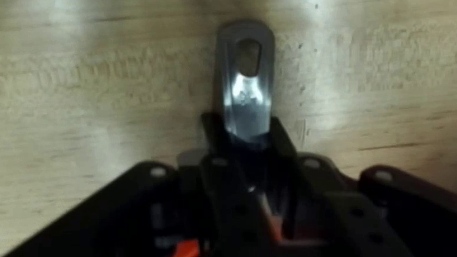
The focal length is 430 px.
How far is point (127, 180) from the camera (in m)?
0.12
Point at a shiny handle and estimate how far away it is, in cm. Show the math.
Pixel: (247, 101)
Edges: (242, 145), (246, 20)
Size in pixels = √((246 - 242)² + (145 - 20)²) = 125 px
True size ≈ 4.4 cm
Depth = focal length · true size / size in pixels = 430 · 4.4 / 125 = 15.1 cm
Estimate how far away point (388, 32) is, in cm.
16.3
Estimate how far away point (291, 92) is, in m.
0.17
